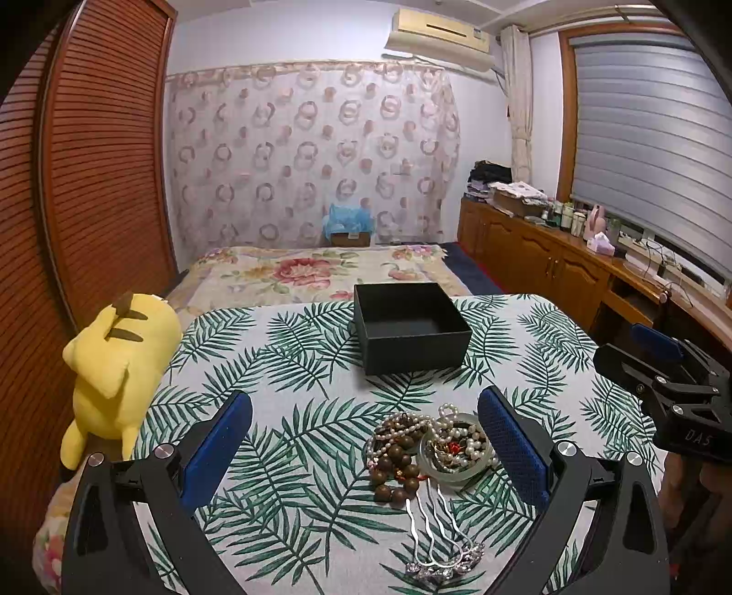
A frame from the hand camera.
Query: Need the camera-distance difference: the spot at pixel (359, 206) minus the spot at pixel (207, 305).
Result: 48.2 in
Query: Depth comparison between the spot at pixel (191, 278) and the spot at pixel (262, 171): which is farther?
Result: the spot at pixel (262, 171)
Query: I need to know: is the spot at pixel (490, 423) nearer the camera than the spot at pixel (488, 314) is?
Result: yes
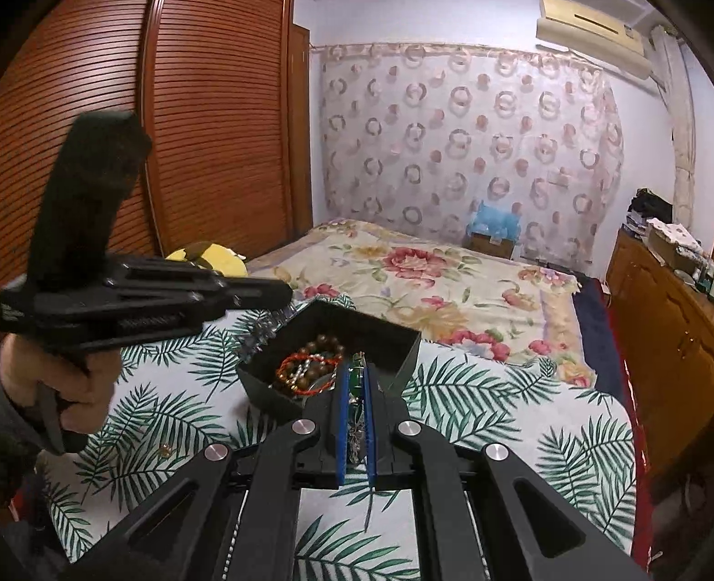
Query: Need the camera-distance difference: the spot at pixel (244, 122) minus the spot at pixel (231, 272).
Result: 8.8 in
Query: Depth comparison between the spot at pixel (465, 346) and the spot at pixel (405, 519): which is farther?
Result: the spot at pixel (465, 346)
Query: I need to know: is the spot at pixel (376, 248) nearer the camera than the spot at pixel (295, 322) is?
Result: no
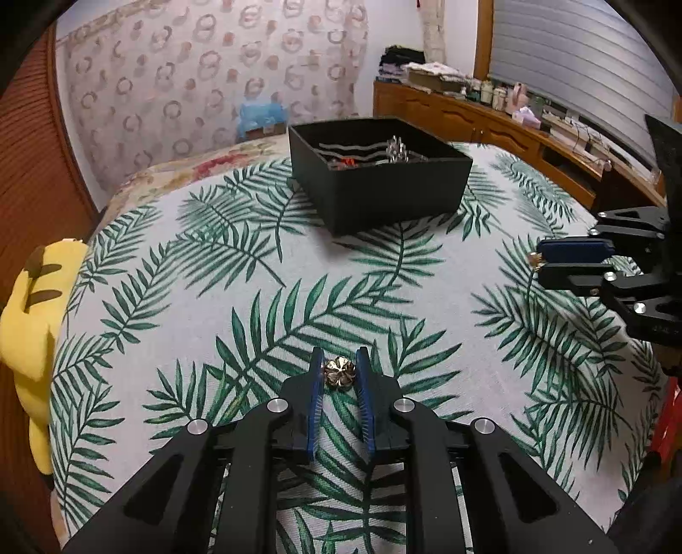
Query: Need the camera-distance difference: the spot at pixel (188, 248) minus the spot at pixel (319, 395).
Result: 3.9 in
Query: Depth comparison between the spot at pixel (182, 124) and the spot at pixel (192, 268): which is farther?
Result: the spot at pixel (182, 124)
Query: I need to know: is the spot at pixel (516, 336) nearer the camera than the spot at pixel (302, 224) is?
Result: yes
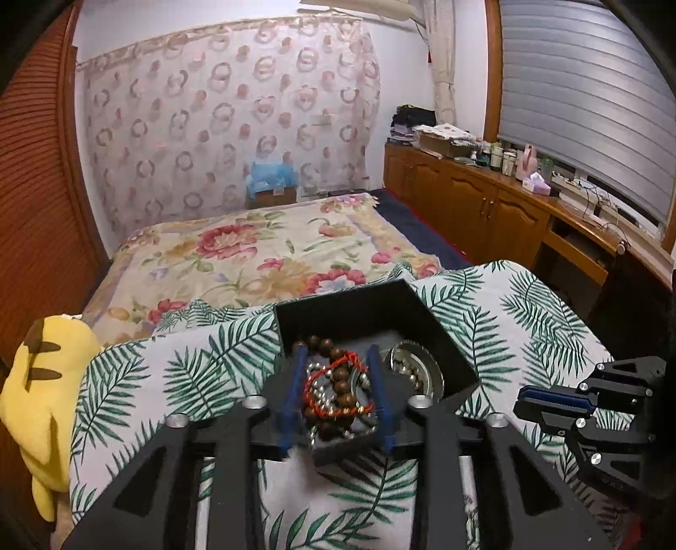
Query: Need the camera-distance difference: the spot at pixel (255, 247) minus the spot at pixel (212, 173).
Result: -25.7 in
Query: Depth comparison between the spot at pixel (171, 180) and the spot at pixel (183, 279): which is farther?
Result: the spot at pixel (171, 180)
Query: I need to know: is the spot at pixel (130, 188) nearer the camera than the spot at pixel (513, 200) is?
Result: no
